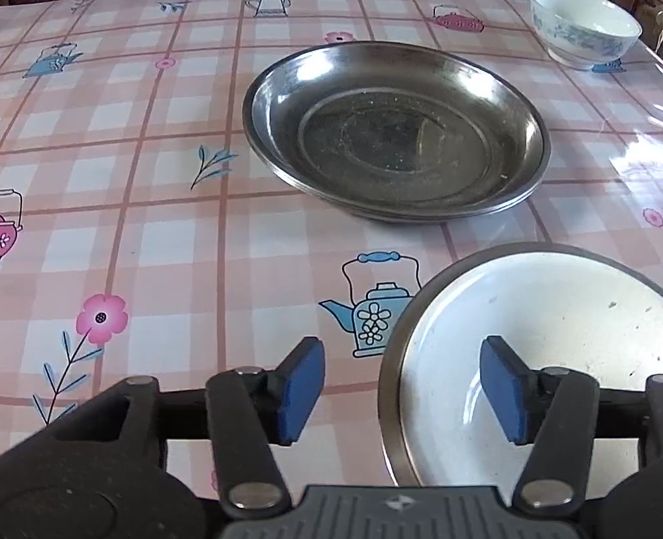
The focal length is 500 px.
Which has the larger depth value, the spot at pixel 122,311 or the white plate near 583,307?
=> spot at pixel 122,311
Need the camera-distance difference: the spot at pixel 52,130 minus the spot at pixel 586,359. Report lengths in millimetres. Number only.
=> 135
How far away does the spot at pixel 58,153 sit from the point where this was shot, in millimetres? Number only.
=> 326
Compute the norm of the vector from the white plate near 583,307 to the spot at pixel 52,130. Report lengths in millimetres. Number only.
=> 389
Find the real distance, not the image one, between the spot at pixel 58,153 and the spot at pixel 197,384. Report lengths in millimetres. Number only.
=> 220
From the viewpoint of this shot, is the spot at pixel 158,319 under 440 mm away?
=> Yes
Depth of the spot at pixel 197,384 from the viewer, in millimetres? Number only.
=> 231
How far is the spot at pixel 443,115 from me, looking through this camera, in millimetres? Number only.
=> 364
